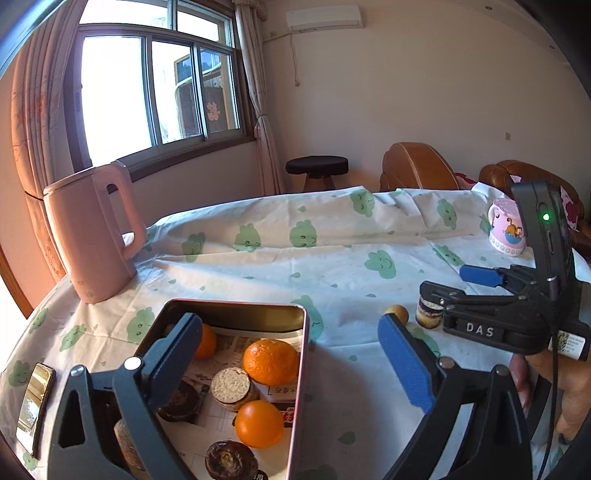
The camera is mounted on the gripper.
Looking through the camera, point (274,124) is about 222.2 centimeters away.
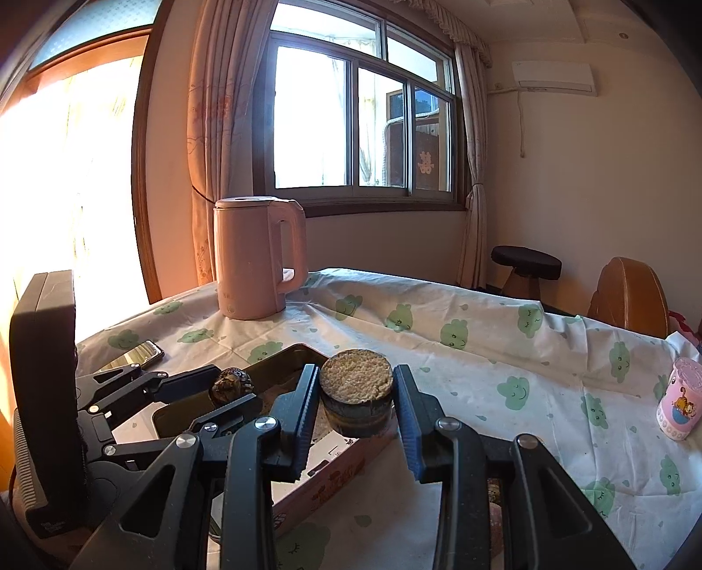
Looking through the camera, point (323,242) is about 138.5 centimeters away.
